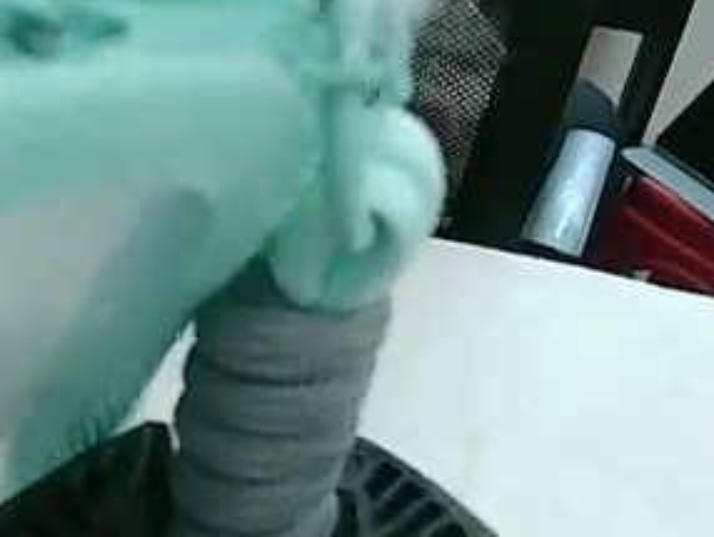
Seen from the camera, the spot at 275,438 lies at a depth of 11.1 cm.
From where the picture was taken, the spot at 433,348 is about 40.3 cm away.
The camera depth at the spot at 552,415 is 38.7 cm.
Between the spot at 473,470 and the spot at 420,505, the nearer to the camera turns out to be the spot at 420,505.
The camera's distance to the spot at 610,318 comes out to 44.1 cm.
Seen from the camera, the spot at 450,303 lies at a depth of 42.6 cm.
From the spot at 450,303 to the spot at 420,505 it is 31.2 cm.
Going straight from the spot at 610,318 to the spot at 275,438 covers 34.6 cm.
